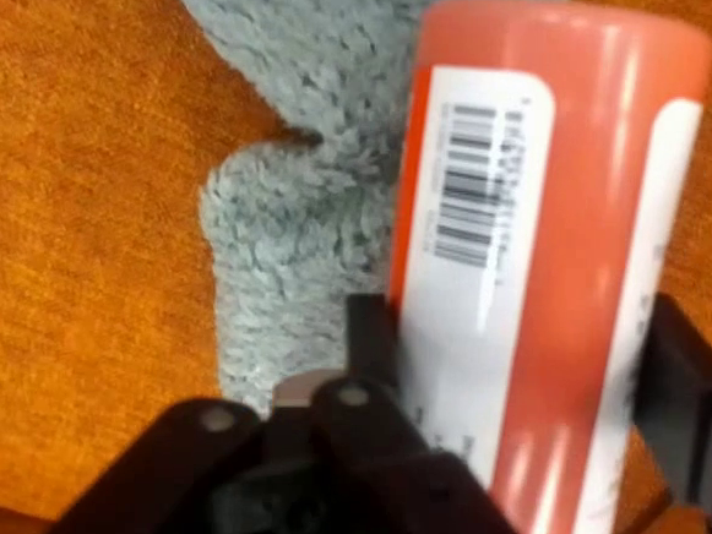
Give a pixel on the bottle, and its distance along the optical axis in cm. [547, 228], 13.6 centimeters
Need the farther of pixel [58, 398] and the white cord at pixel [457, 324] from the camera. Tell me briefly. There isn't a white cord in this view.
